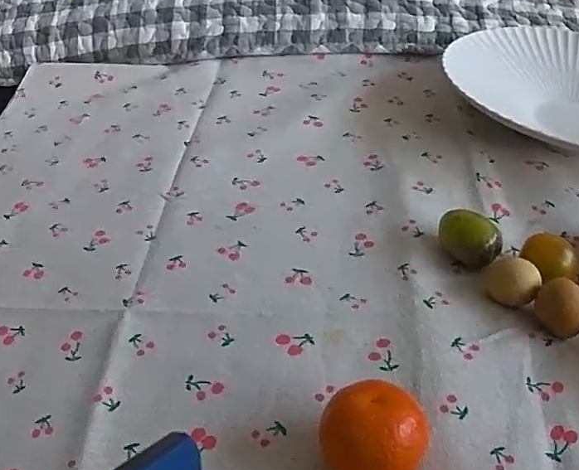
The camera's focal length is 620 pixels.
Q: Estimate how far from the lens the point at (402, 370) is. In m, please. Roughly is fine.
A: 0.27 m
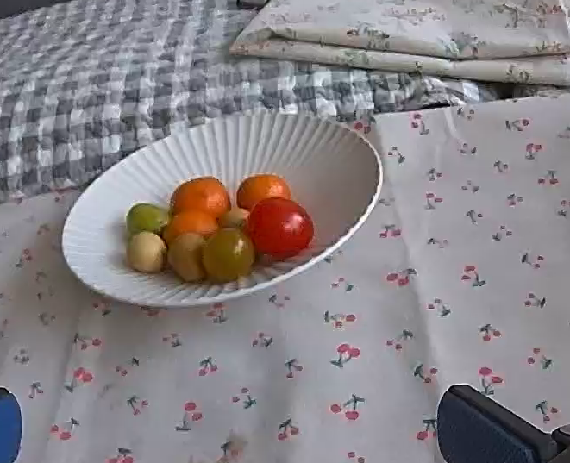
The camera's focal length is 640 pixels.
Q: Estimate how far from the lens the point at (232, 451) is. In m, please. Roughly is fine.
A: 0.30 m
